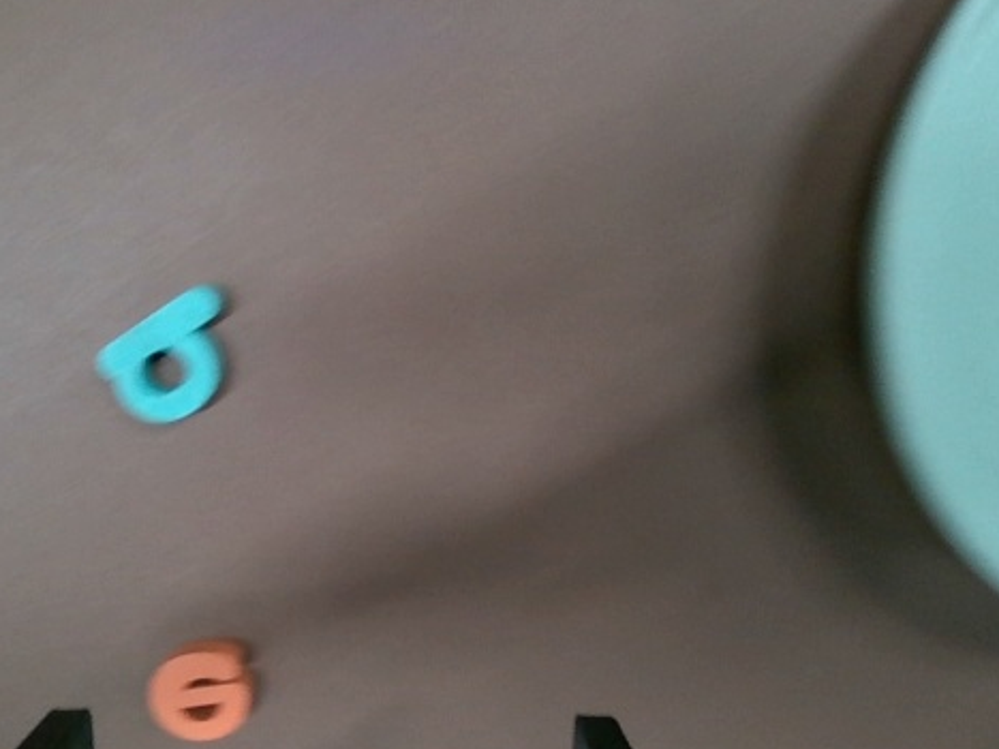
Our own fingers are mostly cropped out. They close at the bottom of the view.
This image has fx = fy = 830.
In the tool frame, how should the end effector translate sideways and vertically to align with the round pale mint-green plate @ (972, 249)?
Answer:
Right by 14.8 centimetres, up by 9.9 centimetres
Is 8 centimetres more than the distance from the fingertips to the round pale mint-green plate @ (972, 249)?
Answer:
Nope
